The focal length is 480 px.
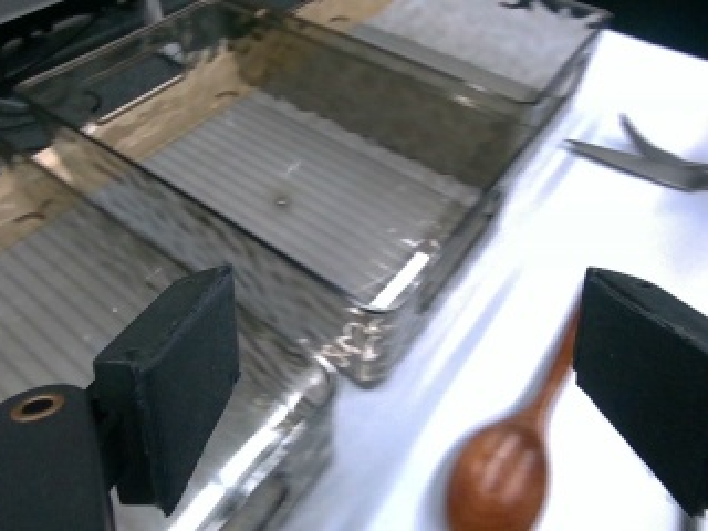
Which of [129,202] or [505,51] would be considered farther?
[505,51]

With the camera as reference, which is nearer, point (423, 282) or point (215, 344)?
point (215, 344)

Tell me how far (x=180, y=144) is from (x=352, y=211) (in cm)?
14.6

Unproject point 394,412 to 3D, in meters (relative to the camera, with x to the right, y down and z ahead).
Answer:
(0.021, 0.075, 0.244)

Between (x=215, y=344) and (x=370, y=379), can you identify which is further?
(x=370, y=379)

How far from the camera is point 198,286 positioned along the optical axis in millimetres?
87

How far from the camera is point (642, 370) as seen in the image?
3.07 inches

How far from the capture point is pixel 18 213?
0.306 meters

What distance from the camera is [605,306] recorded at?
86mm

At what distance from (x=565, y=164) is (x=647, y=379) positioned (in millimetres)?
326

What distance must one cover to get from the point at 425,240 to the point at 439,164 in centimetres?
5.9

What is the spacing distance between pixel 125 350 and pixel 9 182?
0.291 m

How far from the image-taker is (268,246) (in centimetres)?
20.7

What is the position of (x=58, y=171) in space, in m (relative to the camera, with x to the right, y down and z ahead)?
(-0.197, -0.063, 0.324)

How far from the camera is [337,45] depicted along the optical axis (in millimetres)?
318

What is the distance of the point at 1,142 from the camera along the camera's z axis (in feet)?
0.850

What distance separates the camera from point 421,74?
296mm

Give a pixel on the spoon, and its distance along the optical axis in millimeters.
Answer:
(509, 465), 208 millimeters
